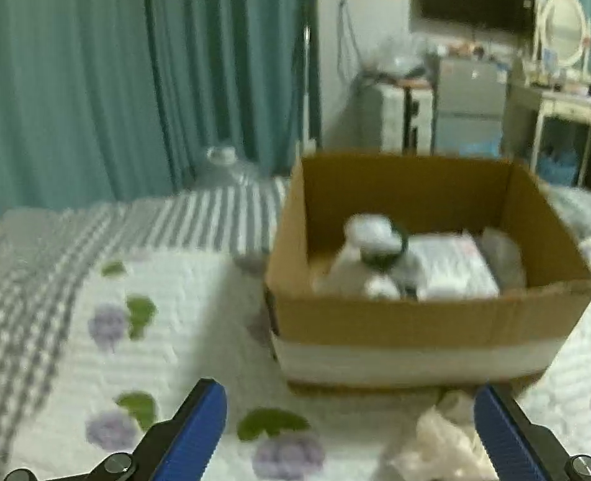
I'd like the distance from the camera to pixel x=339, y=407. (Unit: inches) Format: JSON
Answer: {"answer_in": 9.4}
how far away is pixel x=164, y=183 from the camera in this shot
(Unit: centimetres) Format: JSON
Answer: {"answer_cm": 192.5}
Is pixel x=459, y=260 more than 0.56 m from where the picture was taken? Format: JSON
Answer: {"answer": false}
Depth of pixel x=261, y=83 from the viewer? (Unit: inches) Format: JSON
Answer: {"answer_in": 74.6}
